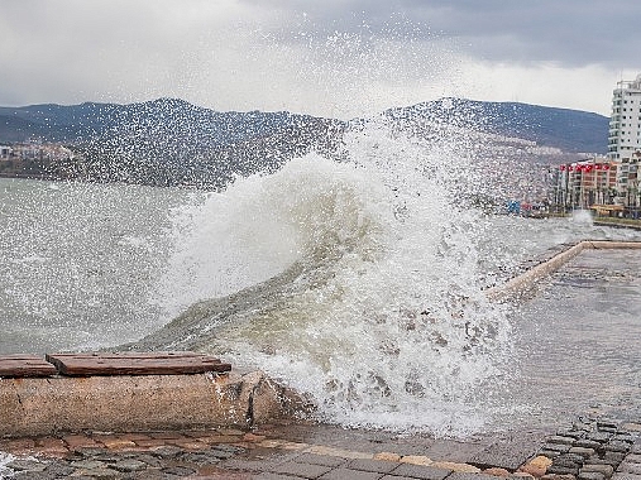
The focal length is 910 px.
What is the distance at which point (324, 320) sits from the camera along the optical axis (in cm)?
731

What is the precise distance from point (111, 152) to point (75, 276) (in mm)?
25030

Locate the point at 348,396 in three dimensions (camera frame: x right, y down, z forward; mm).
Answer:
(186, 1043, 6071)

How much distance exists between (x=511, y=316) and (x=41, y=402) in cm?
739

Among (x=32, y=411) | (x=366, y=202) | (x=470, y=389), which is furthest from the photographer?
(x=366, y=202)

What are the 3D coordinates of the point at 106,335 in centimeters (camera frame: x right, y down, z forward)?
(-266, 119, 1142)

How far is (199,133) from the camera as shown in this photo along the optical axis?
2670 centimetres

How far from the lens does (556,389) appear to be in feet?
22.1

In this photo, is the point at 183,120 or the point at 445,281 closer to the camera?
the point at 445,281

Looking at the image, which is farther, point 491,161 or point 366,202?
point 491,161

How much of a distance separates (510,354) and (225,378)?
12.0ft

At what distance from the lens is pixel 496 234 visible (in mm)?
51600

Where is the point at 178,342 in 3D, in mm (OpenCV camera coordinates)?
(-1234, 899, 7979)

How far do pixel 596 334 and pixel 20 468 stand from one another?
7.13m

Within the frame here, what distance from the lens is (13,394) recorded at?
15.5 ft

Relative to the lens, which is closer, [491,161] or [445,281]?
[445,281]

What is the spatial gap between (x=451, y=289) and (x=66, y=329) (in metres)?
5.97

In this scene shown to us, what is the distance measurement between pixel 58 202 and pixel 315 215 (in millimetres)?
47408

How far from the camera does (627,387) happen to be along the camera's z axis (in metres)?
6.94

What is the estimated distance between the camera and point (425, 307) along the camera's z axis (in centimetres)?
776

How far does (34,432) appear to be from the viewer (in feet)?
15.7

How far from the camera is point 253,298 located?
9591mm

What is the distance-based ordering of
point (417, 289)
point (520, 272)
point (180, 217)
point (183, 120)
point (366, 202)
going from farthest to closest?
point (183, 120)
point (520, 272)
point (180, 217)
point (366, 202)
point (417, 289)
